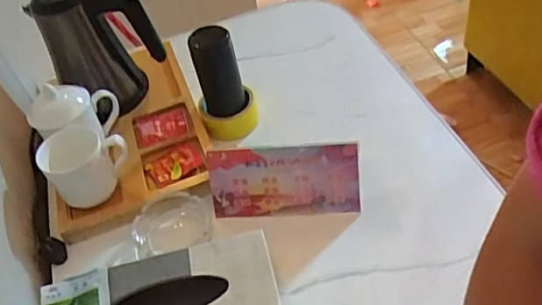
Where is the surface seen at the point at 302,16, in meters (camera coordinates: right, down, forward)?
(0.060, -0.263, 1.012)

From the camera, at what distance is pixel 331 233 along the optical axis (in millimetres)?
686

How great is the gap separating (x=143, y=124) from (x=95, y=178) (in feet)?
0.489

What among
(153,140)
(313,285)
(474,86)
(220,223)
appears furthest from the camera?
(474,86)

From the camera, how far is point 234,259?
2.002 feet

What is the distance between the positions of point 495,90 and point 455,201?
1.493 m

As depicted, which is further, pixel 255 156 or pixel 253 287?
pixel 255 156

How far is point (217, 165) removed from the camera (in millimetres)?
709

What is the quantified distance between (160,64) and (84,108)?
0.156 meters

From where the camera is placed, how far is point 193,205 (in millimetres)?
737

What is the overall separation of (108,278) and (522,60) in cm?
171.1

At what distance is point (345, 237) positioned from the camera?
0.680m

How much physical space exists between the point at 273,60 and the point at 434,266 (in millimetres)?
507

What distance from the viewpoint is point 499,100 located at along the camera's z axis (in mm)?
2031

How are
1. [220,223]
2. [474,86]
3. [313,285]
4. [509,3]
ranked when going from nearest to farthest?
[313,285] → [220,223] → [509,3] → [474,86]

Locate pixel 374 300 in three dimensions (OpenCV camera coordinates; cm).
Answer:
(12.2, 17.4, 61.8)

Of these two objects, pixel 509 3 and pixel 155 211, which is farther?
pixel 509 3

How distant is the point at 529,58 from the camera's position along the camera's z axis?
1851 millimetres

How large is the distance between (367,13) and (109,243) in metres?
1.909

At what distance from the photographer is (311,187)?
2.320 feet

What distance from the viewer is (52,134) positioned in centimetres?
73.1

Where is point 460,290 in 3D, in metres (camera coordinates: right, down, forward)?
(0.219, 0.160, 0.606)

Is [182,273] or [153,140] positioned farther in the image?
[153,140]
